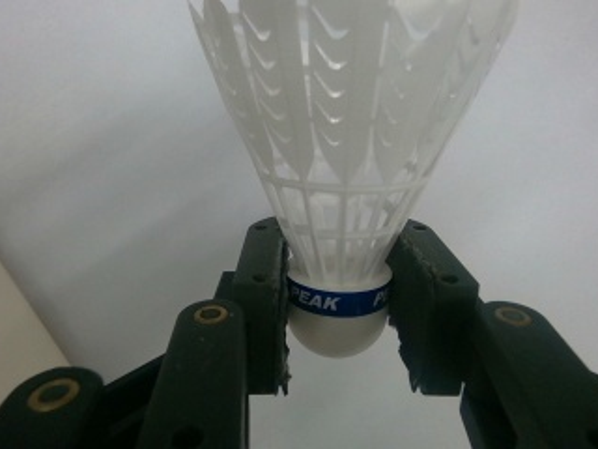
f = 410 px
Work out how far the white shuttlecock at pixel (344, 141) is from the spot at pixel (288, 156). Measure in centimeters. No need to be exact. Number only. 1
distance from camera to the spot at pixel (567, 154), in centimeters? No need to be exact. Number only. 18
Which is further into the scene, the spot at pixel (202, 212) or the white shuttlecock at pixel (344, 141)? spot at pixel (202, 212)
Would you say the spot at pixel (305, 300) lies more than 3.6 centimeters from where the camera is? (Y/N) Y
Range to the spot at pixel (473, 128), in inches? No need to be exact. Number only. 7
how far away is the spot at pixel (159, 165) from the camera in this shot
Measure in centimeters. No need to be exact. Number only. 18
